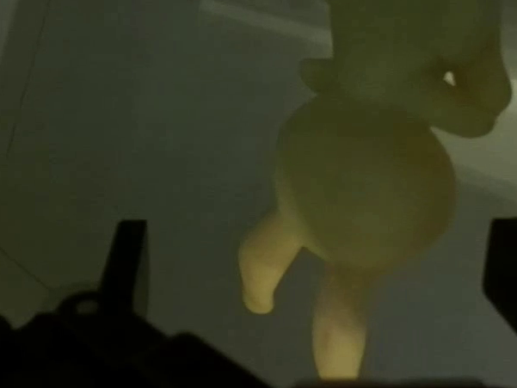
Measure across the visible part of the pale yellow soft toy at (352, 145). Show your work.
Real span ≈ 5.0 cm
Endpoints: (283, 125), (453, 176)
Span in pixels = sqrt((453 - 283)^2 + (176 - 125)^2) = 177 px
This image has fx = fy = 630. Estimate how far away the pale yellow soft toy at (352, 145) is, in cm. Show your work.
Distance from the camera = focal length * real span / span in pixels = 630 * 5.0 / 177 = 17.8 cm
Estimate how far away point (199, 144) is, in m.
0.531
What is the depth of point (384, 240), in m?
0.170
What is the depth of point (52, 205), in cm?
64.2
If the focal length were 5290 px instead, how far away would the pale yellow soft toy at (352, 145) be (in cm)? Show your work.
Distance from the camera = focal length * real span / span in pixels = 5290 * 5.0 / 177 = 149.4 cm
